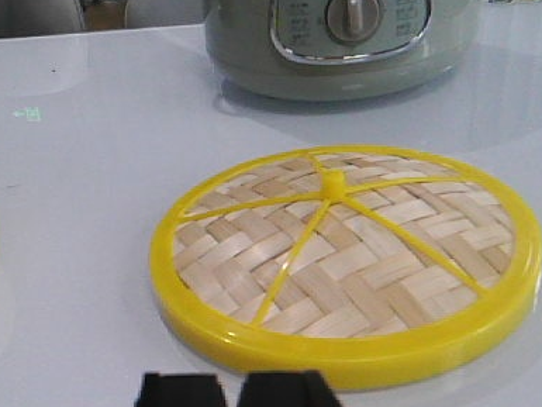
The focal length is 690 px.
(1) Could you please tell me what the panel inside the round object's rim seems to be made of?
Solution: Woven bamboo or wood strips
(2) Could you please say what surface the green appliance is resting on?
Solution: On a white table
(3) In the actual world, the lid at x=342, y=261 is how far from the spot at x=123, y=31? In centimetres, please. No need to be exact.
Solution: 60 centimeters
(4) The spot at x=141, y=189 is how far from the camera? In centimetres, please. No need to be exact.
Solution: 51 centimeters
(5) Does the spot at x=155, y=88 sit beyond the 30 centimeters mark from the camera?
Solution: Yep
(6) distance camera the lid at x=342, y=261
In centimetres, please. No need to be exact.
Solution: 36 centimeters
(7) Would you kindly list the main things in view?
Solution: Round woven lid with yellow rim, green appliance with a knob, white table, dark gripper tips, chair backs
